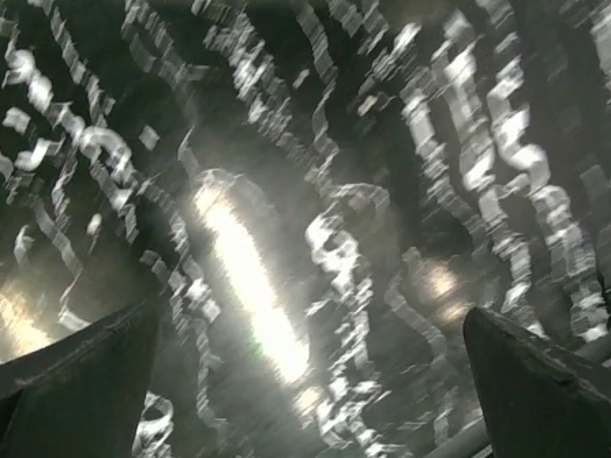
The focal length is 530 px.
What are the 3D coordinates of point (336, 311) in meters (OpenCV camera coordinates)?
(0.021, 0.056, 0.361)

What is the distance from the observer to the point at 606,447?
78 millimetres

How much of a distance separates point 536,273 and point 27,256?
1.178ft

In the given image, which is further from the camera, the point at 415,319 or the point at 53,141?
the point at 415,319

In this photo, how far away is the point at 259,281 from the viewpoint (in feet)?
1.123

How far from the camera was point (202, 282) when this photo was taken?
0.330m

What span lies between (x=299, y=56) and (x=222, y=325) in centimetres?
17.7

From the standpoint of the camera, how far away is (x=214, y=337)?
0.335 m

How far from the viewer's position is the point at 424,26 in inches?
14.56

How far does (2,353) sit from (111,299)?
0.064 m

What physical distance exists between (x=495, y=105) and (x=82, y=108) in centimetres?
28.2

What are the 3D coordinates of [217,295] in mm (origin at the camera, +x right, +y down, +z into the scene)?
(-55, 42, 334)

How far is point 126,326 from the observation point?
12.3 cm

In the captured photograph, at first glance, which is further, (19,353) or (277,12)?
(277,12)

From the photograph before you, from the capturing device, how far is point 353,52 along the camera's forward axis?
0.354 meters

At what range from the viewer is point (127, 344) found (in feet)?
0.408

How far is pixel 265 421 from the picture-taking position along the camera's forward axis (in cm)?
34.9

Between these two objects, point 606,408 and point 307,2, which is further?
point 307,2

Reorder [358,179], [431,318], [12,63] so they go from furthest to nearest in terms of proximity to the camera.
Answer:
[431,318] > [358,179] > [12,63]

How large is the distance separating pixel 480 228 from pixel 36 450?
35.9 centimetres

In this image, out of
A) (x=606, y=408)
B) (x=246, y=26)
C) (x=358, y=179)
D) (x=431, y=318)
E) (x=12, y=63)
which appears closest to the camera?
(x=606, y=408)

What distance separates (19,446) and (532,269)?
1.321 feet

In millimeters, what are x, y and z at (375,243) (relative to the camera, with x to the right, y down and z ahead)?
(49, 10, 368)
